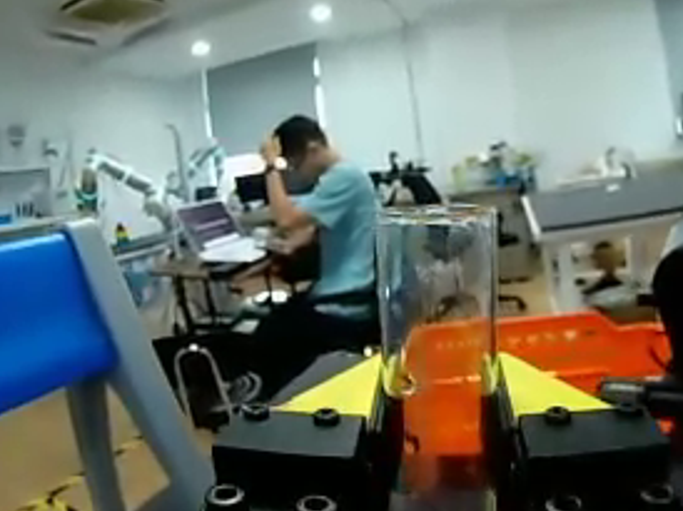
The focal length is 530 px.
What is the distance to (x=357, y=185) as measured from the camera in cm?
185.8

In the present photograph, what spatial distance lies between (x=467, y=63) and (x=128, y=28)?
3333mm

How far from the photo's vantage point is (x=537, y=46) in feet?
15.21

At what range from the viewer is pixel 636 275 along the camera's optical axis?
247.9 cm

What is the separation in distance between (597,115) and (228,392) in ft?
14.97

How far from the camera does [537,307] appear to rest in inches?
123.97

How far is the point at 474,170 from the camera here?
159.33 inches

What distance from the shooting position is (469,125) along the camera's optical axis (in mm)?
5020

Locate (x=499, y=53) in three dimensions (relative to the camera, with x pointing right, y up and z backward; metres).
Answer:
(1.540, 1.983, -4.786)

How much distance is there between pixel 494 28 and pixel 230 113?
320.7 cm

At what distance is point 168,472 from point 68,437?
2.45 meters

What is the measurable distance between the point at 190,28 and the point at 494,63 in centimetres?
294.9

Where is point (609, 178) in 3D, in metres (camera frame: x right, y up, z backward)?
(1.805, 0.487, -3.235)

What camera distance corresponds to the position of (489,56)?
4826 millimetres

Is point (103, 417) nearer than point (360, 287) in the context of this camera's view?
Yes

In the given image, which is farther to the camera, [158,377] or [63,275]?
[158,377]

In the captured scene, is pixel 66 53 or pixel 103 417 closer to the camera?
pixel 103 417

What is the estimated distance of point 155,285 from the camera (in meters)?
5.07

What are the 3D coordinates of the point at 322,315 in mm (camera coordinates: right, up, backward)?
(-68, -210, -1852)

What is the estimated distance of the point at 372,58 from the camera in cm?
530.5

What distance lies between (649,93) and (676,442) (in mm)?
5073

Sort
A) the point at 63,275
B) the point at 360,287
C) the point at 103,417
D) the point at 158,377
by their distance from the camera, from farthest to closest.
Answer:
the point at 360,287 → the point at 103,417 → the point at 158,377 → the point at 63,275

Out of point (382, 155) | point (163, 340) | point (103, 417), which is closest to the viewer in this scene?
point (103, 417)
